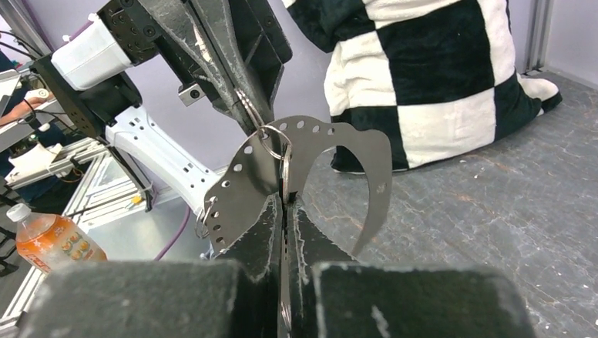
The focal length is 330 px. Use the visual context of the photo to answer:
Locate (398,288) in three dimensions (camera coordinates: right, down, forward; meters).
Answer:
(0.010, 0.012, 0.033)

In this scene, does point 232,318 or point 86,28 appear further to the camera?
point 86,28

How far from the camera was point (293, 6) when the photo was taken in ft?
1.885

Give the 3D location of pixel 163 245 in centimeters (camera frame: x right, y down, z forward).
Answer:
(-28.4, 16.1, 69.1)

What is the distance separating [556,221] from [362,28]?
411 mm

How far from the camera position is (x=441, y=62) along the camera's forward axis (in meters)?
0.535

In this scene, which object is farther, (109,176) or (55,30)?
(109,176)

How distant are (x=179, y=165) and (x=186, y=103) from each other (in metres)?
0.298

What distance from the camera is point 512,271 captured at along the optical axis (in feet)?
1.485

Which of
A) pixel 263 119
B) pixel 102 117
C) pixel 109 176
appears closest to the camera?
pixel 263 119

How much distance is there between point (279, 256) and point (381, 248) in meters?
0.489

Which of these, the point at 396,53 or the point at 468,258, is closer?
the point at 468,258

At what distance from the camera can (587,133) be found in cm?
59.6

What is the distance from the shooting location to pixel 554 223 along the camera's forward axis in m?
0.487

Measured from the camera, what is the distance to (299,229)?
102 mm

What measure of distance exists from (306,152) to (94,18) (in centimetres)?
32.4

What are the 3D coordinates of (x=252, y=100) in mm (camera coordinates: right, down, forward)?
(-21, -30, 147)

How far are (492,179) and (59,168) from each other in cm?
132.3

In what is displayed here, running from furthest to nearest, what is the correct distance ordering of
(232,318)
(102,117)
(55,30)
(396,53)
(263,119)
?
(55,30), (396,53), (102,117), (263,119), (232,318)

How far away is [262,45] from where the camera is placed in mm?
195

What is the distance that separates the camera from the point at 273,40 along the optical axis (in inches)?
7.83

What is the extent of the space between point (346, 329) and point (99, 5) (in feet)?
2.435

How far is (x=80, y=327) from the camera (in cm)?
3.0
